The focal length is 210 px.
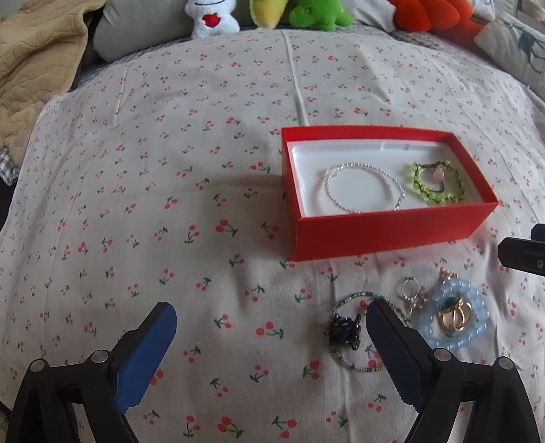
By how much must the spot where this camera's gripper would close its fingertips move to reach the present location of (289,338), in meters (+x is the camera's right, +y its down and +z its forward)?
(0.012, 0.040, 0.031)

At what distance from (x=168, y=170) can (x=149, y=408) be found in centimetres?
23.1

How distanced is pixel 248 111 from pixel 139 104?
0.21 metres

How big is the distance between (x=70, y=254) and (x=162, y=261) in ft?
0.42

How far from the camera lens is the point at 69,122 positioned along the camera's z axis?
0.36m

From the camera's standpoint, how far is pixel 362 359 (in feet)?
0.49

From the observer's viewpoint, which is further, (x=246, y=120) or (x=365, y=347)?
(x=246, y=120)

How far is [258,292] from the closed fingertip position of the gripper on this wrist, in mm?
50

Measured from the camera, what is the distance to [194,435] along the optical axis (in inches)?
4.84

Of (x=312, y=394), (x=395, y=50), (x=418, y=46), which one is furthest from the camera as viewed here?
(x=418, y=46)

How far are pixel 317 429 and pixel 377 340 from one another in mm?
90

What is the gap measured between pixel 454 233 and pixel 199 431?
25.6cm

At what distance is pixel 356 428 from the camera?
0.12 metres

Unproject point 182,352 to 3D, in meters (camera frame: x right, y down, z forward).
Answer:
(-0.065, 0.088, 0.156)

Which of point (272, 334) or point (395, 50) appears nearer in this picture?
point (272, 334)

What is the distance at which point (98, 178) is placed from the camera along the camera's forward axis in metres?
0.26

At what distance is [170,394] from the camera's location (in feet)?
0.46

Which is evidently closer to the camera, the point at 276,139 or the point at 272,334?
the point at 272,334

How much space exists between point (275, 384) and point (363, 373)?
0.06 metres

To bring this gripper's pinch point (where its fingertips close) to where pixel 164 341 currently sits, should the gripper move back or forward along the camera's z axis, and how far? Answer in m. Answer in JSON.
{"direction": "back", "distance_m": 0.038}

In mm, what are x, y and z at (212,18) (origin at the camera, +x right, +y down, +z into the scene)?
(-142, -496, 423)

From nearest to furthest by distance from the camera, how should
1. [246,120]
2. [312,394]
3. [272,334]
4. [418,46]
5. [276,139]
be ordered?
[312,394] → [272,334] → [276,139] → [246,120] → [418,46]

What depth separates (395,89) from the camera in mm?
317

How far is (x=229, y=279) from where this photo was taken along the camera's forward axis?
186 mm

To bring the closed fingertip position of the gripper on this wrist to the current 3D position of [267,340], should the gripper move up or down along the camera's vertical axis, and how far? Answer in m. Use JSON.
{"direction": "down", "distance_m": 0.041}

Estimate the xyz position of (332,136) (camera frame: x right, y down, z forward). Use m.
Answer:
(0.051, -0.080, 0.202)

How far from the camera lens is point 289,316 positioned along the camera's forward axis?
6.71 inches
